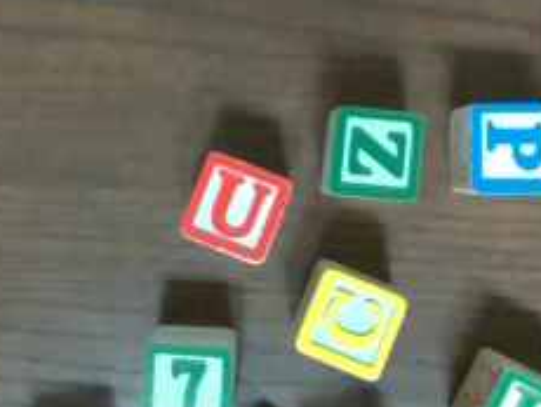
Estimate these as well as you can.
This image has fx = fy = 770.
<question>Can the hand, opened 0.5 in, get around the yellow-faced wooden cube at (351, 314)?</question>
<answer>No</answer>
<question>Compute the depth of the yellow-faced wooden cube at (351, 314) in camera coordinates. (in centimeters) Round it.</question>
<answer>Roughly 25 cm.</answer>
